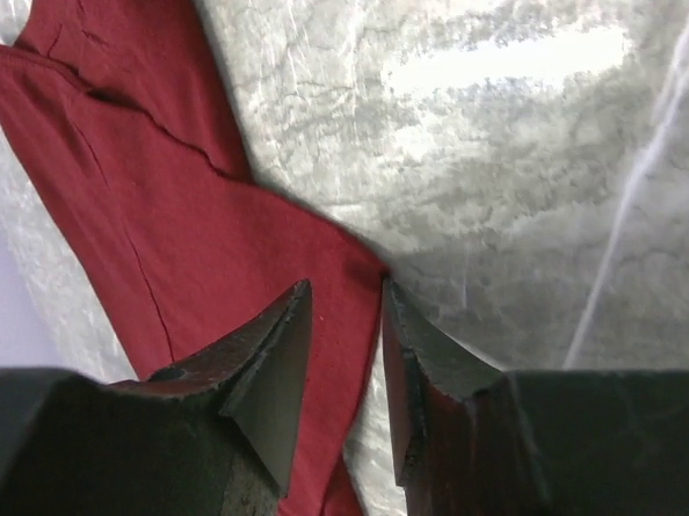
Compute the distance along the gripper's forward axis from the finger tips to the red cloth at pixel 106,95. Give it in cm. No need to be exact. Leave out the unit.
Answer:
11
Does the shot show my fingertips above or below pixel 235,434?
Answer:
above
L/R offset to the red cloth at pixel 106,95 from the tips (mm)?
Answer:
left 117
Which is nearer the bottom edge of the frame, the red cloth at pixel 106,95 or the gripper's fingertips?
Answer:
the gripper's fingertips
